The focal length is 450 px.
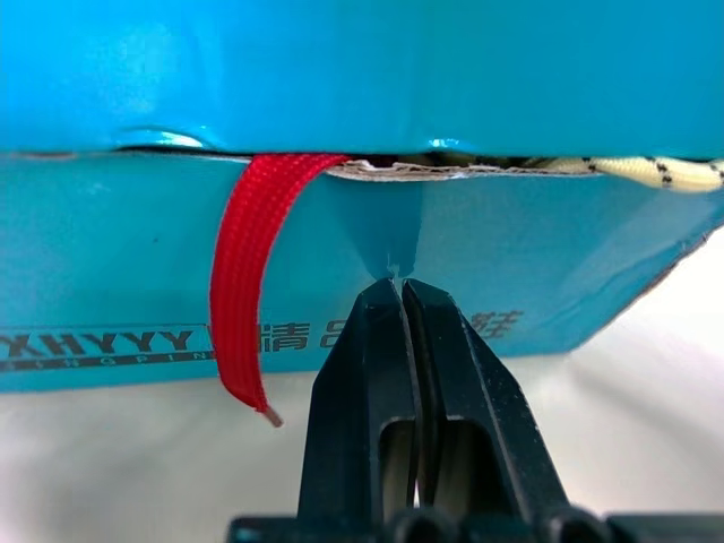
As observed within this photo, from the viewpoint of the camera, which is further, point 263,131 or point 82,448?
point 82,448

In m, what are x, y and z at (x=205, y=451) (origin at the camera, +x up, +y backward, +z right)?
(-0.051, -0.126, -0.045)

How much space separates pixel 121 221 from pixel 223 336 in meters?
0.028

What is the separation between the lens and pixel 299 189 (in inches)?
2.88

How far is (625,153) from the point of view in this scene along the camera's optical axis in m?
0.081

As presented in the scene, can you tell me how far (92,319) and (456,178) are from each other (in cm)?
8.5

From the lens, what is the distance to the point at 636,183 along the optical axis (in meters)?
0.087

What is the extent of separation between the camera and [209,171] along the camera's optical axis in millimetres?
72

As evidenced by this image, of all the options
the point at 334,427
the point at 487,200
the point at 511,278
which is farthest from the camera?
the point at 511,278

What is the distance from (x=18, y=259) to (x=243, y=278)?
0.137 feet

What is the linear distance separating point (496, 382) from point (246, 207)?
0.048m

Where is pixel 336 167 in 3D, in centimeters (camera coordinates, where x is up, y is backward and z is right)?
(1.7, -7.3, -0.4)

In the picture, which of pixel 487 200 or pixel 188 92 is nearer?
pixel 188 92

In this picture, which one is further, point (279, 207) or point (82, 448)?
point (82, 448)

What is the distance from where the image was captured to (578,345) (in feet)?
0.583

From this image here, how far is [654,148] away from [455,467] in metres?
0.067

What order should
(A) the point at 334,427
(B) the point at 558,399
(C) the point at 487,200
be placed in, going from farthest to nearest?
(B) the point at 558,399 > (C) the point at 487,200 > (A) the point at 334,427

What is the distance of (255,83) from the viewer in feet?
0.217

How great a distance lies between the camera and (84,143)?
0.215 feet

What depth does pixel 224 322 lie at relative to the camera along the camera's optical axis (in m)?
0.085

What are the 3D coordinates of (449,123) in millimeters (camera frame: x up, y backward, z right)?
(25, -75, 14)

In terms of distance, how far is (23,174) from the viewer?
0.068m

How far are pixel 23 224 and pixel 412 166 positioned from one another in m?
0.066
